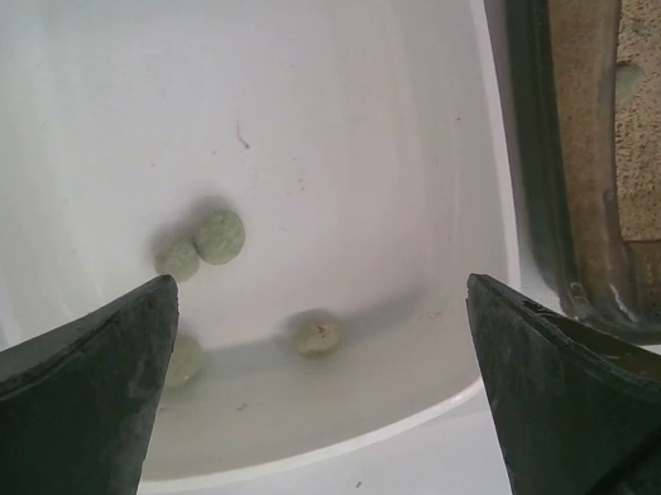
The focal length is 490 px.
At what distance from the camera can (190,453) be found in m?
0.28

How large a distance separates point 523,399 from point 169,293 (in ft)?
0.32

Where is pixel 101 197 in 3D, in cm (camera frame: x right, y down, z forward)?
(-14.5, -3.2, 30.9)

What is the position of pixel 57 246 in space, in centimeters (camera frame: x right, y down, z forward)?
(-16.8, 0.0, 30.1)

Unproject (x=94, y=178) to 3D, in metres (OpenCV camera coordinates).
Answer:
(-0.149, -0.044, 0.307)

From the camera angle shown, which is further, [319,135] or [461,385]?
[319,135]

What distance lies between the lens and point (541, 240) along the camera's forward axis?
0.35 m

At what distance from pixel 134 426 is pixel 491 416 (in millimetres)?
337

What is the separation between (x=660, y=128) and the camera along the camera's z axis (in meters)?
0.38

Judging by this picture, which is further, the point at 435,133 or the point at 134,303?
the point at 435,133

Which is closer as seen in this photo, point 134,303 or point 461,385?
point 134,303

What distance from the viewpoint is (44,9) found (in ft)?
0.95

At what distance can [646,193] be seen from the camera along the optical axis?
0.38 m

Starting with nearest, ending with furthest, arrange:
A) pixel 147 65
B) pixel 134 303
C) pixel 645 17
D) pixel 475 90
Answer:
pixel 134 303
pixel 475 90
pixel 147 65
pixel 645 17

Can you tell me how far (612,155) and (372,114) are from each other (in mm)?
153

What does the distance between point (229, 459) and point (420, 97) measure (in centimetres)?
25.8

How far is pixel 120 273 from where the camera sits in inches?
12.47

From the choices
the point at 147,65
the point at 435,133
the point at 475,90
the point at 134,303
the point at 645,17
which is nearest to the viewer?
the point at 134,303

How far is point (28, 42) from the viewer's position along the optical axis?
0.29 metres

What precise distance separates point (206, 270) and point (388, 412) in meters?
0.15

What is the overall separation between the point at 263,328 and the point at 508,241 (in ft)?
0.56

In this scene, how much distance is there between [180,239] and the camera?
0.31m

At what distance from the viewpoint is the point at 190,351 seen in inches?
12.50
